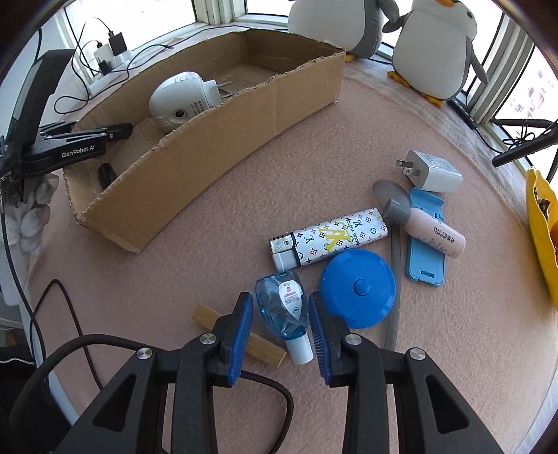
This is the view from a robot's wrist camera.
### I'd like the distance from the camera to the white cap @ x=300, y=350. I need it in metres. Number only.
0.111

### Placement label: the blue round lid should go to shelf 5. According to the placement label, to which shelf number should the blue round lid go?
The blue round lid should go to shelf 5.

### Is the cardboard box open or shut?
Open

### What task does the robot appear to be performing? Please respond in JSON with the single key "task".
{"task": "grasping a small bottle on the table"}

### How far back from the lens is the white monogram-printed lighter @ x=335, y=238? I need it in metres. Number only.
0.134

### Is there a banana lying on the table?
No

### Where along the depth axis is the white plug charger @ x=432, y=171, counting from the camera? I need it in metres. Number only.
0.131

